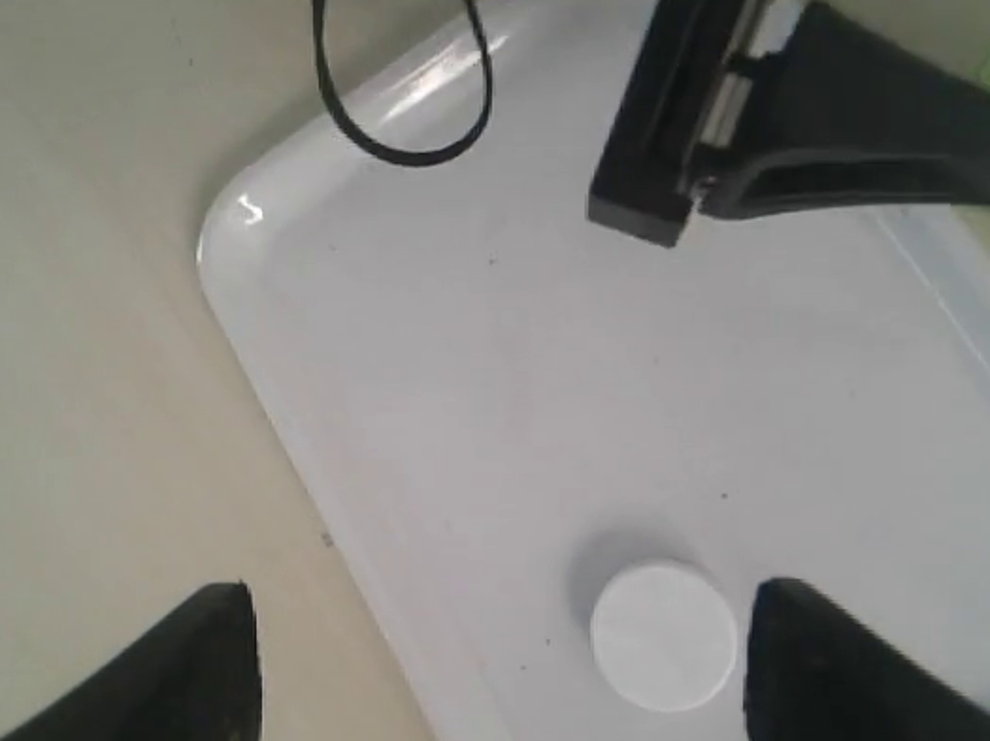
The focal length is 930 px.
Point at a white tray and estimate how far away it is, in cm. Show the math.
Position in the image: (462, 353)
Edges: (363, 592), (989, 264)
Size in pixels = sqrt((989 - 363)**2 + (592 - 264)**2) = 707 px
Physical size ~ 21.2 cm
Depth = focal length * physical size / size in pixels = 930 * 21.2 / 707 = 27.9 cm
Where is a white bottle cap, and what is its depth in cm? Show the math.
Position in the image: (666, 636)
Edges: (608, 583), (717, 692)
Size in pixels = sqrt((717 - 608)**2 + (692 - 583)**2) = 154 px
Physical size ~ 4.3 cm
Depth = focal length * physical size / size in pixels = 930 * 4.3 / 154 = 26.0 cm
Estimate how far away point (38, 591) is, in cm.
32.7
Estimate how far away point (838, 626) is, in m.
0.10
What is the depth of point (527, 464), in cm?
29.2
